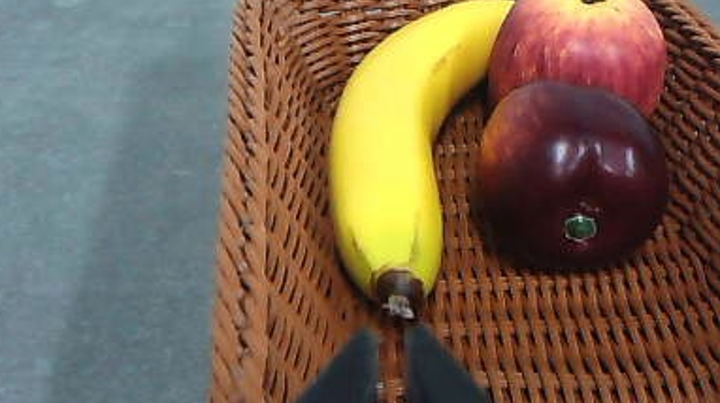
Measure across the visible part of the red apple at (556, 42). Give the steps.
True size ≈ 6.5 cm
Edges: (496, 40), (665, 48)
Size in pixels = √((665 − 496)² + (48 − 40)²) = 169 px
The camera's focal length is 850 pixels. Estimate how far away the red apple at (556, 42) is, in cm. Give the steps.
Distance from the camera = focal length × true size ÷ size in pixels = 850 × 6.5 ÷ 169 = 32.7 cm
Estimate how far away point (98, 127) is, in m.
0.40
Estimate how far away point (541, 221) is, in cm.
27.9
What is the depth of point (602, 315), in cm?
28.2
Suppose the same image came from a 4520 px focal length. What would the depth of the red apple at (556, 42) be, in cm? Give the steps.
Distance from the camera = focal length × true size ÷ size in pixels = 4520 × 6.5 ÷ 169 = 173.8 cm
